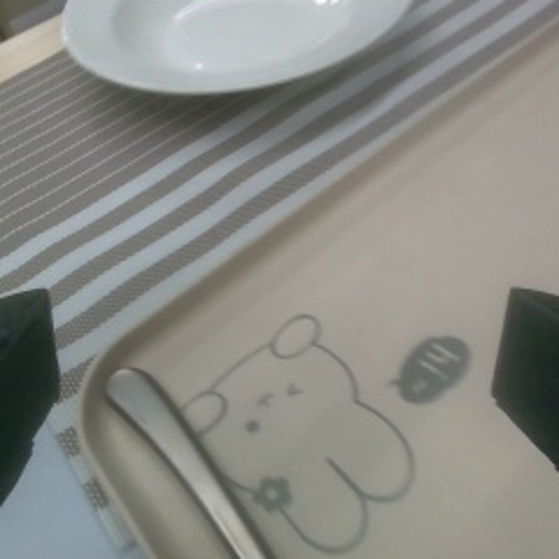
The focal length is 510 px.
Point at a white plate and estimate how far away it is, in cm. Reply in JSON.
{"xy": [159, 45], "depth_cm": 31.7}
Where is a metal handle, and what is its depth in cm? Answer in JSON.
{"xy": [136, 394], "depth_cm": 19.2}
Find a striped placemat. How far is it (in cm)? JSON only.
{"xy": [105, 185], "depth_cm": 26.5}
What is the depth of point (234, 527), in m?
0.16
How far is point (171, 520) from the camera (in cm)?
16.7
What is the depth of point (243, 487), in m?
0.17
